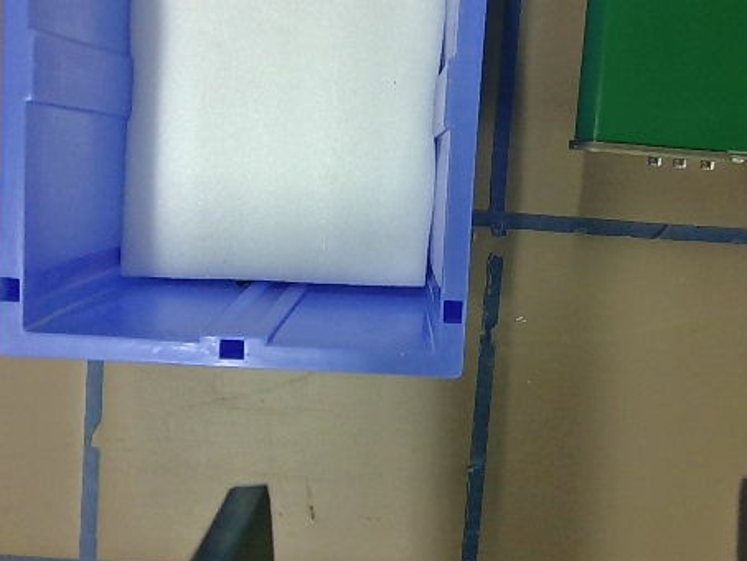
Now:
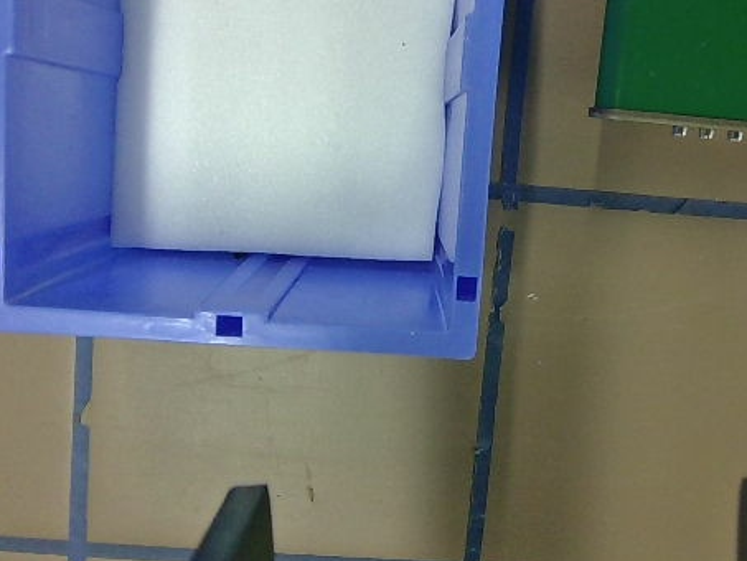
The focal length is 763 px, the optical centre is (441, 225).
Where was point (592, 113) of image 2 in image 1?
[572, 145]
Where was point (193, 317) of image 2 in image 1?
[198, 341]
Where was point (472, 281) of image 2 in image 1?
[458, 304]
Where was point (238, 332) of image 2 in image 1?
[240, 355]
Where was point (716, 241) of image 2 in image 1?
[696, 264]
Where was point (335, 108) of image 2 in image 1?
[331, 143]
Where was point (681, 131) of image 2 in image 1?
[656, 161]
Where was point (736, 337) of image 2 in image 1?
[717, 356]
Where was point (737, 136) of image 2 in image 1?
[710, 165]
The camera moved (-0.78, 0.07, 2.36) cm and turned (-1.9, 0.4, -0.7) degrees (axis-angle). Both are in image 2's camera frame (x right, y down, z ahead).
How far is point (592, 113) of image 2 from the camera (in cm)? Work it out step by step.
In image 1: (572, 145)
Lens distortion: small
Corrected for the turn = (572, 145) rotated by (1.9, -0.4, 0.7) degrees = (568, 121)
Shift in x = 568 - 592 = -24 px
Pixels from centre = 568 - 441 = 127 px
Depth = (focal length · move right - pixels from centre · move ahead) / shift = (763 · (-0.78) - 127 · 2.36) / (-24) = (-595.14 - 299.72) / (-24) = -894.86 / (-24) = 37.3 cm
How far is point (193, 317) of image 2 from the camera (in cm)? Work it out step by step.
In image 1: (198, 341)
Lens distortion: small
Corrected for the turn = (198, 341) rotated by (1.9, -0.4, 0.7) degrees = (192, 312)
Shift in y = 312 - 317 = -5 px, too small to triangulate
Estimated depth ≈ 31.2 cm
